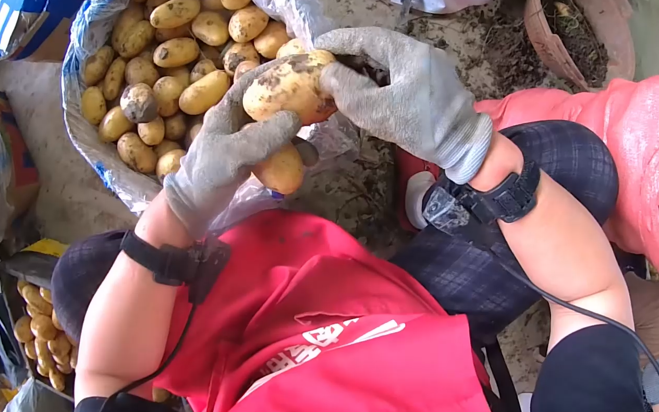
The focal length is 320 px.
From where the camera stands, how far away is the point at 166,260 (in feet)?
0.834

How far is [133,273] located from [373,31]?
28.0 centimetres

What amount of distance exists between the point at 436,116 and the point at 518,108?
0.518 m

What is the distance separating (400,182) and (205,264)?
1.670 ft

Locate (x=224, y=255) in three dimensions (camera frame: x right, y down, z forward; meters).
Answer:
(-0.107, 0.049, 0.311)

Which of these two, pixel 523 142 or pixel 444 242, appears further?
pixel 444 242

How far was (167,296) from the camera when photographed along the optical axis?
27.1 cm

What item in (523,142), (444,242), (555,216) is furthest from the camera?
(444,242)

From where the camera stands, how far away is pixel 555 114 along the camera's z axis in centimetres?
50.0

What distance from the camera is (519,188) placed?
21.1cm

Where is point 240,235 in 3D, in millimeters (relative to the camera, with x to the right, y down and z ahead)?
(-124, 40, 436)

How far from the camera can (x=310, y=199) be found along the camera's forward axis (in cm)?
70.8

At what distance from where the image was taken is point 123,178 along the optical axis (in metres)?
0.426

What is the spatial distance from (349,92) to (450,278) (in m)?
0.270

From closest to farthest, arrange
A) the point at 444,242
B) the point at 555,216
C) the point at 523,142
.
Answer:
the point at 555,216, the point at 523,142, the point at 444,242

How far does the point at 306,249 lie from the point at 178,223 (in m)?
0.258

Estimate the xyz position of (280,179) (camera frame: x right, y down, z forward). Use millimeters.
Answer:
(-40, -23, 265)

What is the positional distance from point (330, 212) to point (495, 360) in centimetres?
46.2

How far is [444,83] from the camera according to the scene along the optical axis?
0.201 metres

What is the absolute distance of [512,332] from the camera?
0.829m

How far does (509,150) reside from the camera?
211mm
